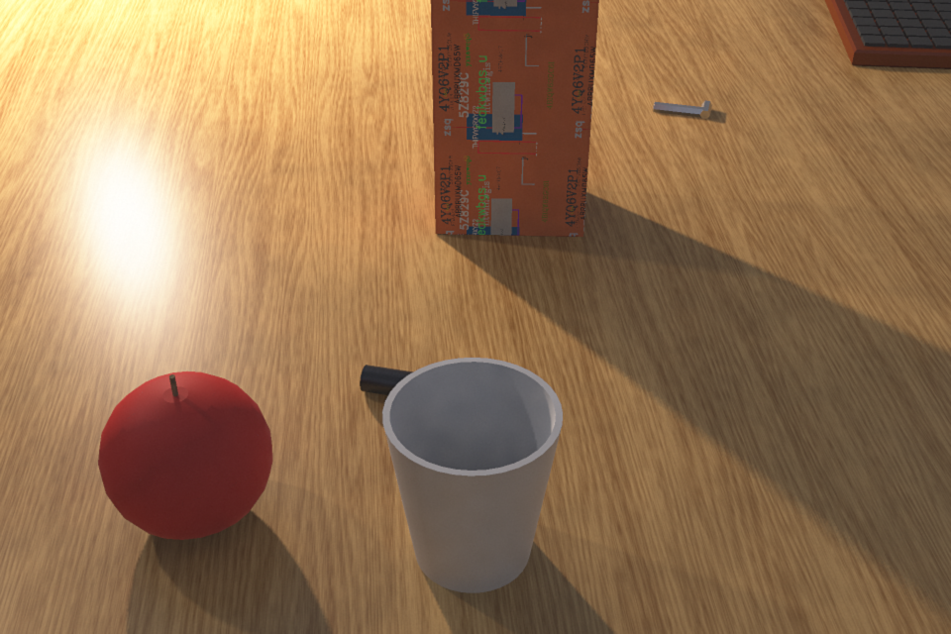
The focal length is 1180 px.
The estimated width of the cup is 6.6 cm.
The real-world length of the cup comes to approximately 9.9 cm.
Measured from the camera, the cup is 53.0 cm away.
